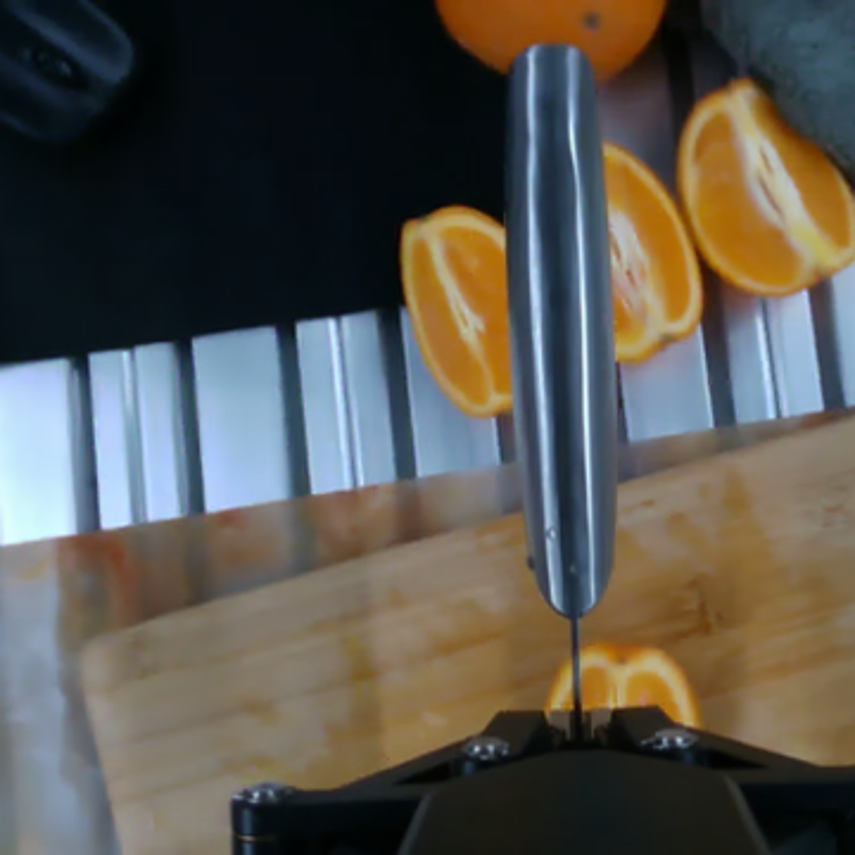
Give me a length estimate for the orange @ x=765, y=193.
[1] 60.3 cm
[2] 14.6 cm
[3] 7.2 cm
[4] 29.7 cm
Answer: 3
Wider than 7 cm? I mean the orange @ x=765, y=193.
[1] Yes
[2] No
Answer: 2
